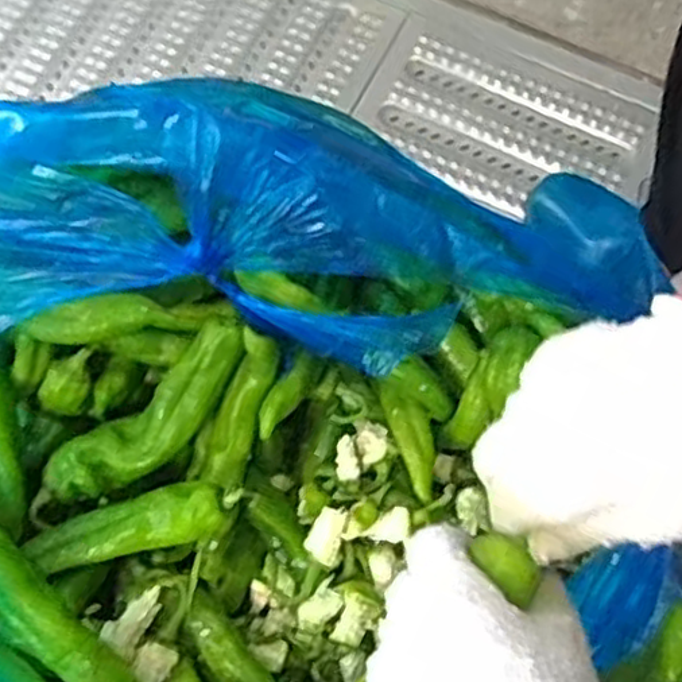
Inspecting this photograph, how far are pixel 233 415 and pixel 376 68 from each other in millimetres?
489

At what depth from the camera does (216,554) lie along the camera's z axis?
24.85 inches

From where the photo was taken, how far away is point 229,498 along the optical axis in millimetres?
584

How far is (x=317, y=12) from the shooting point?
3.276 ft

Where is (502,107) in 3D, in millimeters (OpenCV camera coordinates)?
(167, -239, 915)

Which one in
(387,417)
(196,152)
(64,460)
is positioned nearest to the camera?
(196,152)

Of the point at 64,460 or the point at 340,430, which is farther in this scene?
the point at 340,430

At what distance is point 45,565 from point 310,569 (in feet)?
0.61

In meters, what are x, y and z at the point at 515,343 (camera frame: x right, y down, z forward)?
(0.126, 0.002, 0.624)

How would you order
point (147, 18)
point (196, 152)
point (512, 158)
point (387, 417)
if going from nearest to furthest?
point (196, 152) < point (387, 417) < point (512, 158) < point (147, 18)

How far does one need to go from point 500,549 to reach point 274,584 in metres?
0.36

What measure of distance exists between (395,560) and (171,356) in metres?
0.22

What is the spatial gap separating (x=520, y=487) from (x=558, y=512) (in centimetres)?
1.9

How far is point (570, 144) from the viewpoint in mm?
886

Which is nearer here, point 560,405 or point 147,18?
point 560,405

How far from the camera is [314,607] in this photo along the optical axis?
0.65 meters

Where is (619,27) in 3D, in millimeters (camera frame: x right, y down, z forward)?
(299, -333, 947)

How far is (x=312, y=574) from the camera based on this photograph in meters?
0.65

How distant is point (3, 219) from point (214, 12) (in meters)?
0.53

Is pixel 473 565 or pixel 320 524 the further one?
pixel 320 524

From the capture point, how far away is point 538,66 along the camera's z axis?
0.93 m

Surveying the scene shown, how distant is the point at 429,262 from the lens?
58.9 cm

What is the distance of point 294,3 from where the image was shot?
1.01 m
